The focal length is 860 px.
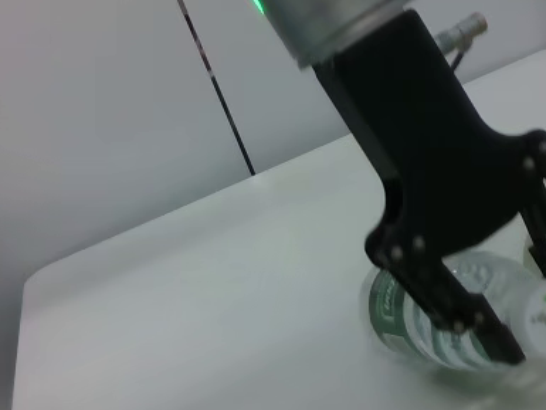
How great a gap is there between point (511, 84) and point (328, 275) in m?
0.336

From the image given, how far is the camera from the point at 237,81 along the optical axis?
858mm

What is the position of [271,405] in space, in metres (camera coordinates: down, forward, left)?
(0.119, 0.512, 0.001)

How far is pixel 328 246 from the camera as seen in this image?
670 mm

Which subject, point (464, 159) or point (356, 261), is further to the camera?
point (356, 261)

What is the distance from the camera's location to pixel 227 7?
0.832m

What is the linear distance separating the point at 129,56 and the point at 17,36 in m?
0.097

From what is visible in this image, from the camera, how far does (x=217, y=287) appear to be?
0.676 meters

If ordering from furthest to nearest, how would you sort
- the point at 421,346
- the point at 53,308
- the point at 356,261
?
the point at 53,308
the point at 356,261
the point at 421,346

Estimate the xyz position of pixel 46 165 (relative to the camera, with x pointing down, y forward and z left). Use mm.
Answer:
(-37, 829, 211)

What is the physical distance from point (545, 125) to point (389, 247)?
0.429m

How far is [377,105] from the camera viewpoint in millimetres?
339

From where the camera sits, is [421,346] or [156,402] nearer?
[421,346]

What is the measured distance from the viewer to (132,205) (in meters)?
0.865

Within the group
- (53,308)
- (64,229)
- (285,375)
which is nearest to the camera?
(285,375)

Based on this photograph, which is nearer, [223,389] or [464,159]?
[464,159]

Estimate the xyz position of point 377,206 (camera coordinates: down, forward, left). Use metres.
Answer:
(0.001, 0.700, -0.086)

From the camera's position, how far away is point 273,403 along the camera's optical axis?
0.512m

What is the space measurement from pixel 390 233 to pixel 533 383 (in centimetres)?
15.2

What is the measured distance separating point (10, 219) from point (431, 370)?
19.36 inches

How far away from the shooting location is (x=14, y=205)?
83.2cm

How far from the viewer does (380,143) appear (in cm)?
34.1

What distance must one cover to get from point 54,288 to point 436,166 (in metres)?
0.522
